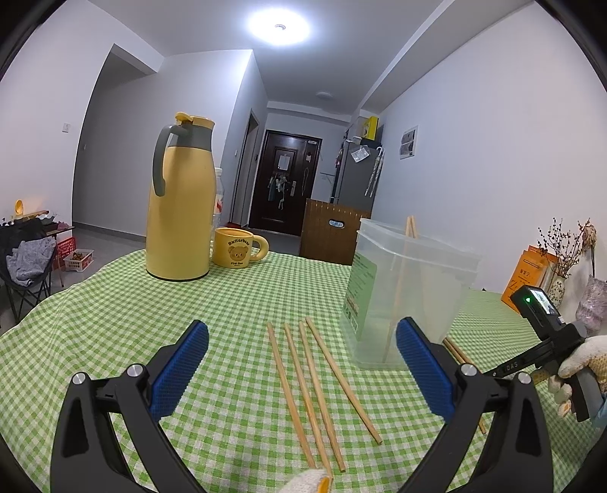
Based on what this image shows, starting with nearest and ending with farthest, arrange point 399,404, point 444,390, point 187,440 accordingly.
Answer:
1. point 444,390
2. point 187,440
3. point 399,404

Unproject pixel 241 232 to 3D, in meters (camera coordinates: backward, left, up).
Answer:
(-0.593, 0.157, 0.062)

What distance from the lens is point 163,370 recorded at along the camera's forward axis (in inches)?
2.69

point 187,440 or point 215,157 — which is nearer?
point 187,440

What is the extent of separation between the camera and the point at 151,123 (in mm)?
2230

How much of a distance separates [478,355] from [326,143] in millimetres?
4875

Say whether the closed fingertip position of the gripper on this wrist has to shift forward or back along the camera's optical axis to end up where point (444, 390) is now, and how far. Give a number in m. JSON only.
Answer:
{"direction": "back", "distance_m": 0.069}

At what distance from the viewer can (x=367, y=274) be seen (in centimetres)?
28.0

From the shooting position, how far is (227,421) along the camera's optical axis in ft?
0.54

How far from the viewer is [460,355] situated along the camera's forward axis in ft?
1.03

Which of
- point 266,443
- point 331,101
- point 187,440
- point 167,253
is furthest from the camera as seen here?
point 331,101

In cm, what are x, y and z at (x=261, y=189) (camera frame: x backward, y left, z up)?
(-470.4, 83.7, 138.4)

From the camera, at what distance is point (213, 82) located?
2.14m

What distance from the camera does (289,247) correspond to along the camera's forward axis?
3.99 m

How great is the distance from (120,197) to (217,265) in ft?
10.34

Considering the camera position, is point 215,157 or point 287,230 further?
point 287,230

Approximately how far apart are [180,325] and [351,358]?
0.784ft

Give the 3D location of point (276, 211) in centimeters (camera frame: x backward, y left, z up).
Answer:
(-484.2, 52.3, 93.8)

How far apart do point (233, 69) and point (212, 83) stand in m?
0.32

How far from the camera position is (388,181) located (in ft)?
8.70

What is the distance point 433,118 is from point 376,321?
220.3 cm

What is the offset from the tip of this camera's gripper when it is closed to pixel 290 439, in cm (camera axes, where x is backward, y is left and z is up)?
(-2.9, 0.9, -12.7)

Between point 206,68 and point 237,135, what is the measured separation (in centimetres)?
110.3

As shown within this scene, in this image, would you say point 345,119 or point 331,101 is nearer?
point 331,101

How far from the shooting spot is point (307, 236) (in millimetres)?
1353

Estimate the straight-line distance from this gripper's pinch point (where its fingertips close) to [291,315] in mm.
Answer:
257

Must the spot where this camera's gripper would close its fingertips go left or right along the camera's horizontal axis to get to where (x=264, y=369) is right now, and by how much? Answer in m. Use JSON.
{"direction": "left", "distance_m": 0.042}
